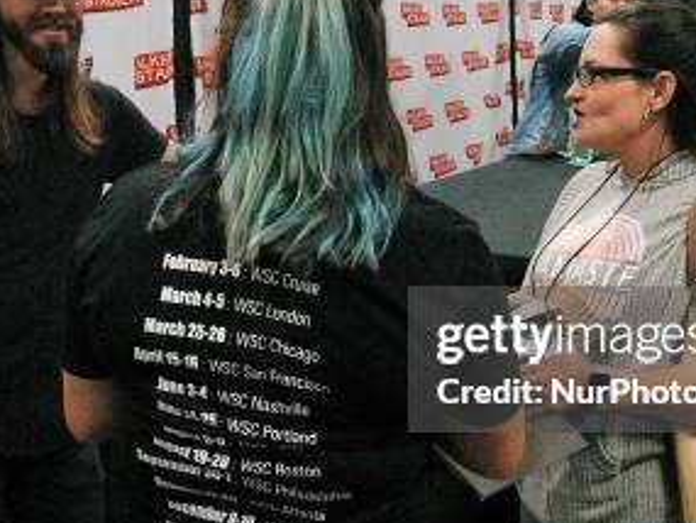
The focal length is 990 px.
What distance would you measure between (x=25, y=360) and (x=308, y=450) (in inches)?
34.0

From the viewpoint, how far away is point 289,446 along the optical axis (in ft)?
2.96

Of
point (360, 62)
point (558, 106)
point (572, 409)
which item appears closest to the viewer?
point (360, 62)

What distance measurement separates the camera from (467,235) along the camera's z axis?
896 mm

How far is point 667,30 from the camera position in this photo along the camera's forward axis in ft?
4.46

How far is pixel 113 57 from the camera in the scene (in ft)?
7.40

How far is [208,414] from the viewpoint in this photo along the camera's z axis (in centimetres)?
91

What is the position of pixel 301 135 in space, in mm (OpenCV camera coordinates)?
(-41, -109, 849)

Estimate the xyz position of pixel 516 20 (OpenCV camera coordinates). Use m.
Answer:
(0.83, -1.20, 4.91)

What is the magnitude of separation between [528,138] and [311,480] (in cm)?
321

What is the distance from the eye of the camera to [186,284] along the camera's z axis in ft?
2.87

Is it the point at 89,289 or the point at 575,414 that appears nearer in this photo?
the point at 89,289

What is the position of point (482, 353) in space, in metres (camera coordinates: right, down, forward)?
(0.12, 0.08, 0.90)

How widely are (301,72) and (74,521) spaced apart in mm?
1173

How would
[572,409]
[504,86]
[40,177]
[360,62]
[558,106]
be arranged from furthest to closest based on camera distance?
[504,86] > [558,106] > [40,177] > [572,409] > [360,62]

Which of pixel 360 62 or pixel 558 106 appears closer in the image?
pixel 360 62

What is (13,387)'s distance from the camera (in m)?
1.60

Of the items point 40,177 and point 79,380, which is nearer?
point 79,380

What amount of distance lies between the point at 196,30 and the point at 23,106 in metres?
1.04

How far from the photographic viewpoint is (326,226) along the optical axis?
0.84m

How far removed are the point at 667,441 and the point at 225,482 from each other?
665 millimetres

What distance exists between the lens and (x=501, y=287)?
2.99 ft

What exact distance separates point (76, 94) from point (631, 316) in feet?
3.08
